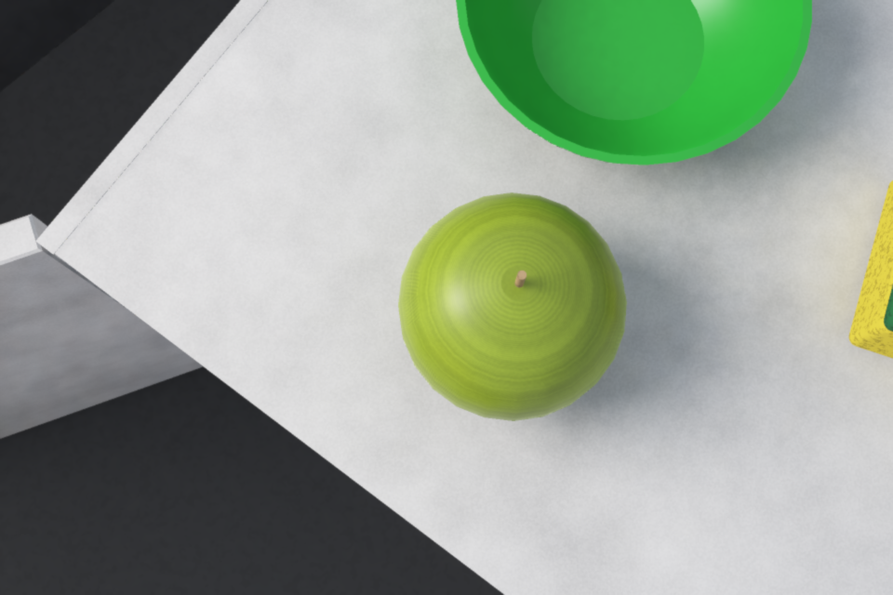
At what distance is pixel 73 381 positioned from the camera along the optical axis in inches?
21.56

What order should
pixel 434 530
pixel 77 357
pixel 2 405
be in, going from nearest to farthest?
1. pixel 434 530
2. pixel 77 357
3. pixel 2 405

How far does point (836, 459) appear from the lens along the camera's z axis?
0.348 metres

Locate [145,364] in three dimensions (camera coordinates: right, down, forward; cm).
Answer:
(-16.2, 3.6, 56.8)

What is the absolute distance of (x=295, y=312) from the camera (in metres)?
0.358

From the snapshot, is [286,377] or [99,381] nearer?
[286,377]

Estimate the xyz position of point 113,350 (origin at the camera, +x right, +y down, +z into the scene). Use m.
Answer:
(-0.164, 0.026, 0.519)

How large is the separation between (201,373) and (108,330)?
0.478 feet

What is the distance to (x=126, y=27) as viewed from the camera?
670mm

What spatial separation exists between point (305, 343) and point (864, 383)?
18.8cm

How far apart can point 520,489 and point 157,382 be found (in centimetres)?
33.6

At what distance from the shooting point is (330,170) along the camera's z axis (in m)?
0.368

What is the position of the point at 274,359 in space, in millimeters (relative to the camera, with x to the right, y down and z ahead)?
(-58, 21, 354)

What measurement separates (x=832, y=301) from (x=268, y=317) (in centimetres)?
19.2

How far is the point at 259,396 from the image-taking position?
0.351 meters

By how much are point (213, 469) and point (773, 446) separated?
1.189 ft

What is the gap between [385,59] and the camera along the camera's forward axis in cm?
37.7

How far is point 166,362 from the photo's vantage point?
1.901 feet

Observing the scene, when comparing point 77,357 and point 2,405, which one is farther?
point 2,405

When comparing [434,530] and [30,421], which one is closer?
[434,530]

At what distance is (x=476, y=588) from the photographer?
599mm

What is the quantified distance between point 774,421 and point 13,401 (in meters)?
0.383

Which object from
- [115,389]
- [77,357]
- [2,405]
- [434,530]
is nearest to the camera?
[434,530]
